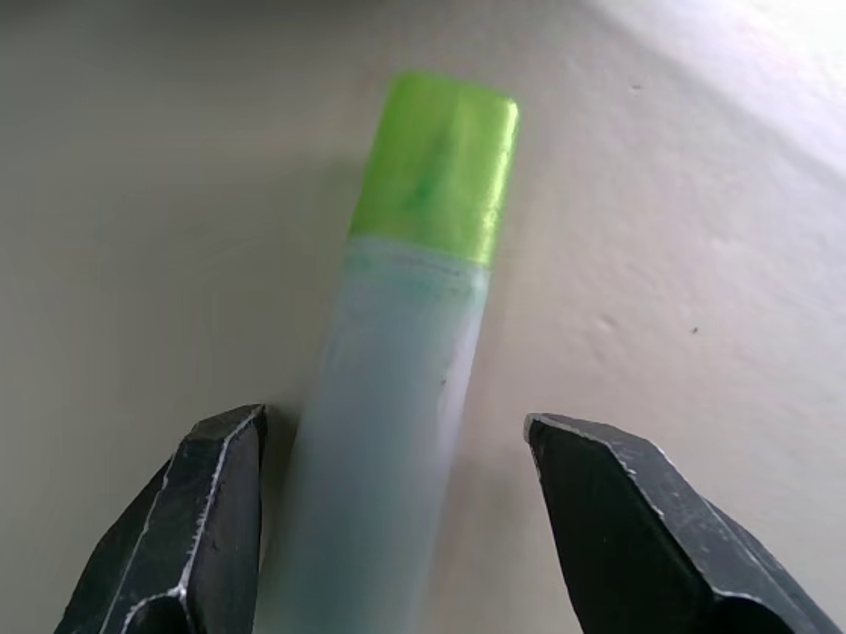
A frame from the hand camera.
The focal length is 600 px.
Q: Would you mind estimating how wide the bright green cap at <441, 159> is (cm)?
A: Roughly 2.2 cm.
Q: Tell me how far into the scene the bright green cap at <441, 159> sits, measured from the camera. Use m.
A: Roughly 0.093 m.
